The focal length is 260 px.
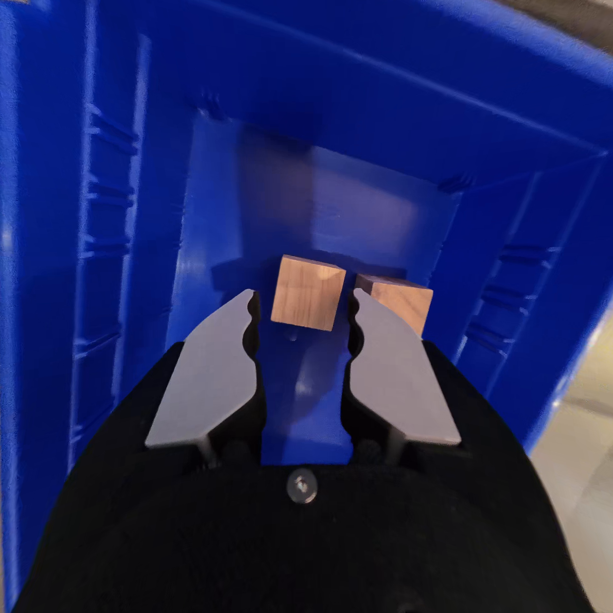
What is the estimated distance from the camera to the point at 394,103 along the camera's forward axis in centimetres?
11.2

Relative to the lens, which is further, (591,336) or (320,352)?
(320,352)

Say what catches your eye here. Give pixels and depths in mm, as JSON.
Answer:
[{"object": "blue bin", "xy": [109, 232], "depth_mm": 116}]

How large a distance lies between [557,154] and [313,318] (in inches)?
5.43

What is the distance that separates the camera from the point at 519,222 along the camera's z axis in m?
0.14

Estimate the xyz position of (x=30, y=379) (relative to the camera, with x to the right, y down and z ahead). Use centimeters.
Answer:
(-10.5, 2.8, 9.8)

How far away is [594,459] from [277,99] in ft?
1.37

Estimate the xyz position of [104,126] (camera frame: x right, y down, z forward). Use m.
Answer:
(-0.078, -0.070, 0.100)

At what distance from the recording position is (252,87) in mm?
125

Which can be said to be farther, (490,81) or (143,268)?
(143,268)

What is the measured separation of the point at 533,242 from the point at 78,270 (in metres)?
0.21

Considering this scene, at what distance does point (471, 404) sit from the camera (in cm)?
7.1

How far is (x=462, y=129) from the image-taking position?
0.383 feet

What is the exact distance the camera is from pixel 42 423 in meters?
0.11

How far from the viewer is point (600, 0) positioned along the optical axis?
15.9cm

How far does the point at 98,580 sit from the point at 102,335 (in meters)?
0.12

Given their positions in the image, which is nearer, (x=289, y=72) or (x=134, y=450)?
(x=134, y=450)

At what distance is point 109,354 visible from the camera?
13.6 centimetres
